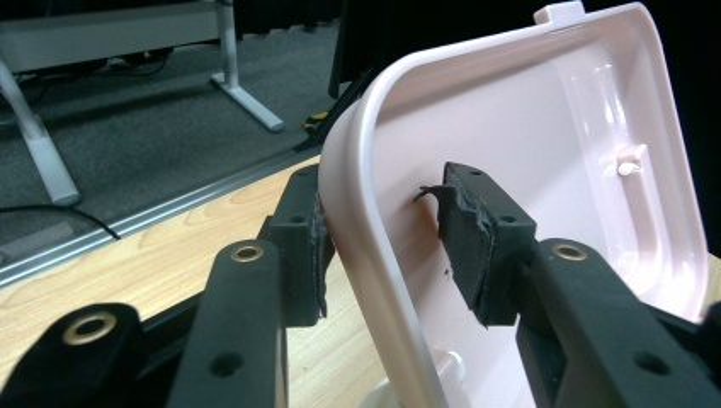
Compute the norm of the vector from the box lid near (x=545, y=153) to point (x=29, y=288). Answer in centimeters. Use a full sentence.
The distance of the box lid near (x=545, y=153) from point (x=29, y=288) is about 35.8 cm.

Point (x=306, y=364) to point (x=89, y=114), how far, in centimeters? Use a full sentence.
The direct distance between point (x=306, y=364) and point (x=89, y=114) works out to 166.8 cm.

Determine whether point (x=306, y=364) or the box lid near (x=545, y=153) is closer to the camera. Use a full sentence.
In the comparison between point (x=306, y=364) and the box lid near (x=545, y=153), the closer to the camera is the box lid near (x=545, y=153).

Checking: how far is point (x=175, y=184) from my camera right now, in centimeters? Use a full sentence.
In camera coordinates, point (x=175, y=184) has a depth of 128.5 cm.

State how much farther from the camera point (x=317, y=45) is than point (x=233, y=102). Answer in centimeters. Use a full sentence.
Along the optical axis, point (x=317, y=45) is offset behind point (x=233, y=102) by 60.4 cm.

Depth reading at point (x=584, y=162), in centimeters? Use a full sentence.
From where the picture was taken, point (x=584, y=162) is about 18.5 cm away.

What's the distance to point (x=29, y=288) from the camera position, in centimeters? Use a full sentence.
The camera sees point (x=29, y=288) at a depth of 27.3 cm.

